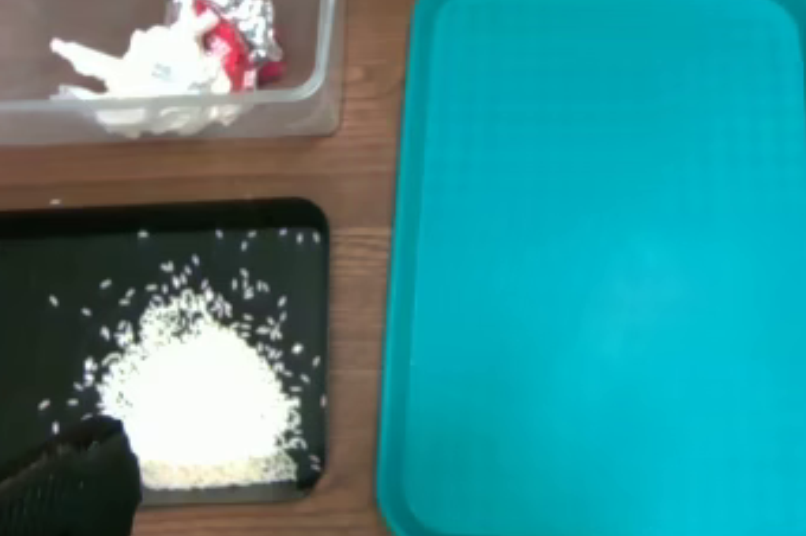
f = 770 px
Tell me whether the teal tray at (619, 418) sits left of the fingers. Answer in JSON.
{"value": false}
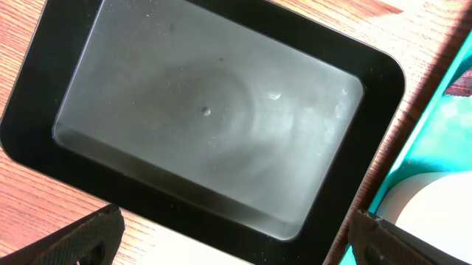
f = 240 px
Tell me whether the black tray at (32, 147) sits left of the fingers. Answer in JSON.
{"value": true}
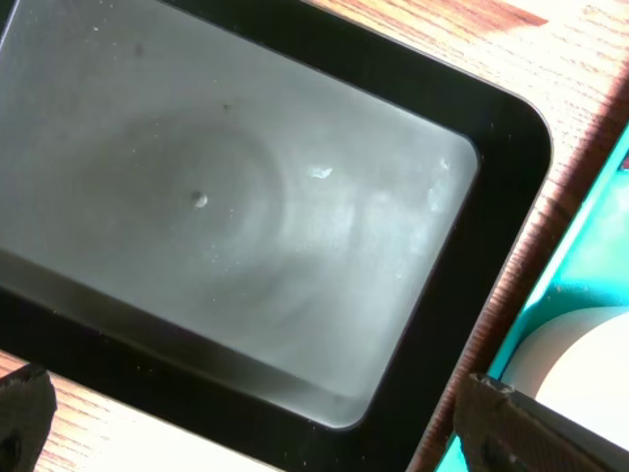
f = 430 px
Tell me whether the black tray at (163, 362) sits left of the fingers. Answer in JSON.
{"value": true}
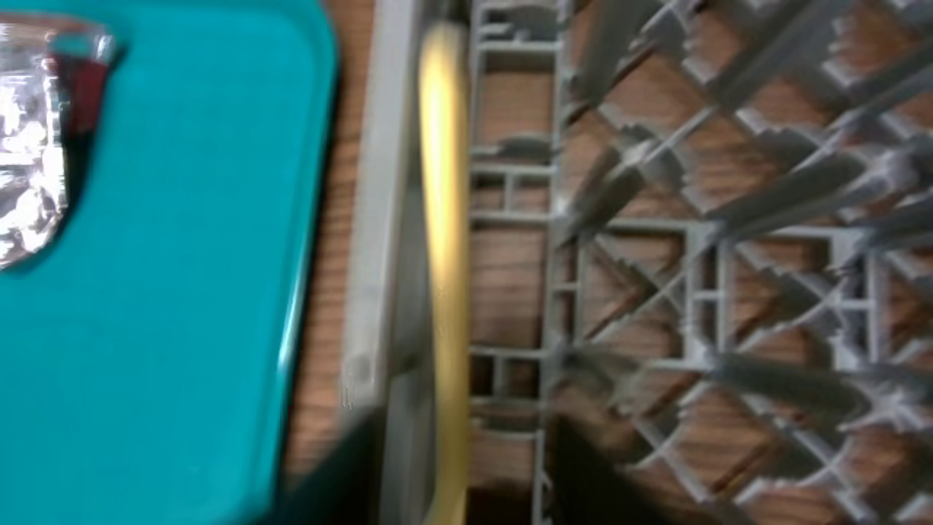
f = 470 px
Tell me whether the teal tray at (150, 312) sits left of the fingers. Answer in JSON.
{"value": true}
